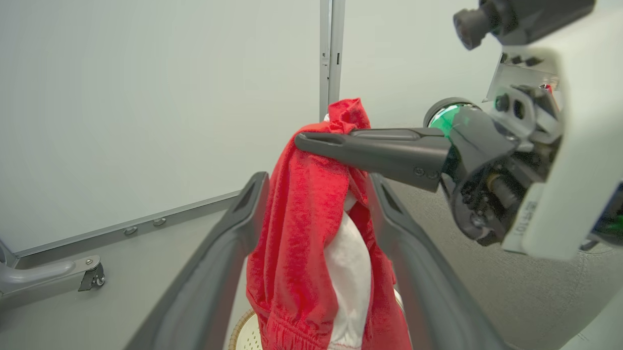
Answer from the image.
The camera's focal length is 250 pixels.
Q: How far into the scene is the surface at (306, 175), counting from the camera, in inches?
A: 5.6 inches
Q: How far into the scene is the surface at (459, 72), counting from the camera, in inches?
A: 43.2 inches
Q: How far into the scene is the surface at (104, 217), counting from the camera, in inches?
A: 27.3 inches
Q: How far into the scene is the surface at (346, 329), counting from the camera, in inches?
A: 5.9 inches
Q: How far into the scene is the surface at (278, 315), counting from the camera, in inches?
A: 6.1 inches
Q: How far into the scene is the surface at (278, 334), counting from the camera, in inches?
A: 6.0 inches
